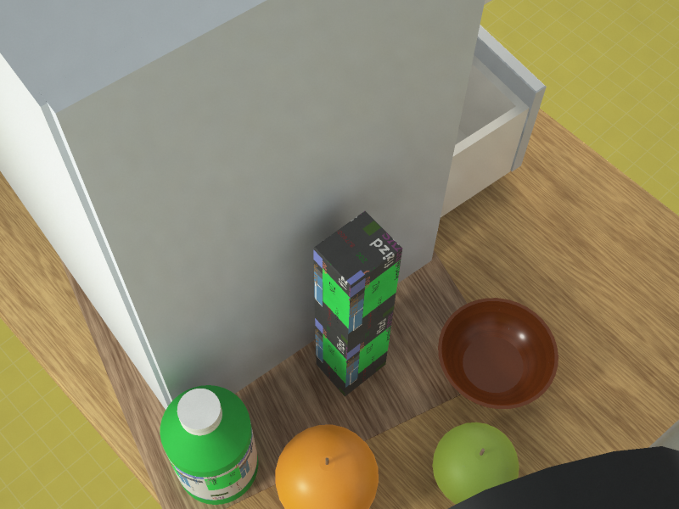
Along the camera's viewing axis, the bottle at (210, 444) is 67.1 cm out.
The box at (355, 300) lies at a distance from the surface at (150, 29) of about 26.9 cm.
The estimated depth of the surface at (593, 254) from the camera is 87.8 cm.
